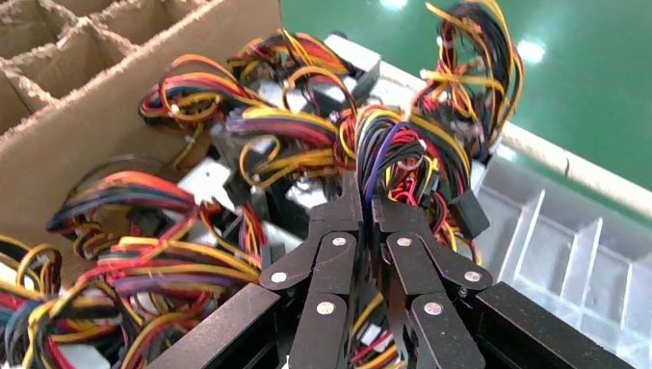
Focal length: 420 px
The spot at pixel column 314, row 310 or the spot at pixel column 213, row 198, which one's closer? spot at pixel column 314, row 310
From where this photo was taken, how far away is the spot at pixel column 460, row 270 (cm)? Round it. 10
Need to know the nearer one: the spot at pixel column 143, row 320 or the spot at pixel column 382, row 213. spot at pixel column 382, row 213
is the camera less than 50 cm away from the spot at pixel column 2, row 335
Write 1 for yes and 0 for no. 1
